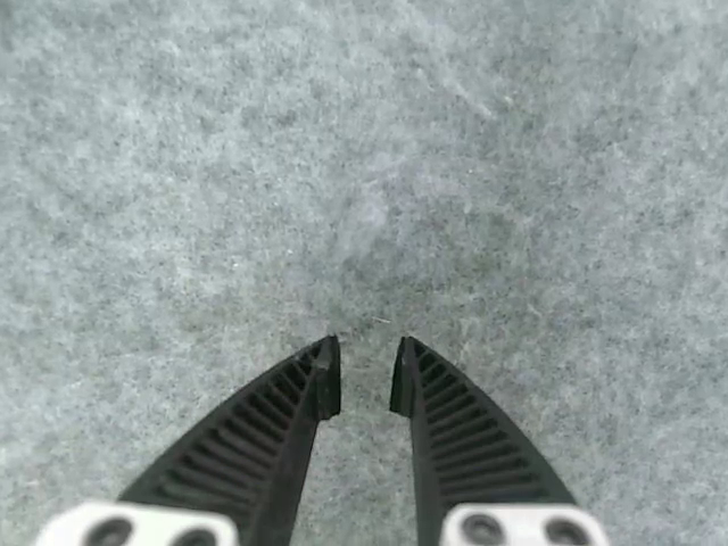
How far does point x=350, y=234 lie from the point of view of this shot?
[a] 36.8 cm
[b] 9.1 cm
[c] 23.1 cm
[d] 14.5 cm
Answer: [d] 14.5 cm
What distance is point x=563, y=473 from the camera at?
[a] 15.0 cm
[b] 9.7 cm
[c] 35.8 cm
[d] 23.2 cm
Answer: [a] 15.0 cm
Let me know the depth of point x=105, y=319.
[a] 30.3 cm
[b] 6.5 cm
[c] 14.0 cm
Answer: [c] 14.0 cm
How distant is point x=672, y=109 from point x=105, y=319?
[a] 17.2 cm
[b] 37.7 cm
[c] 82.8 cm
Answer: [a] 17.2 cm
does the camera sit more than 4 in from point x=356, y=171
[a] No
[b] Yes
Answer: [b] Yes
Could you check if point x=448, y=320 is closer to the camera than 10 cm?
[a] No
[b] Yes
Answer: [a] No
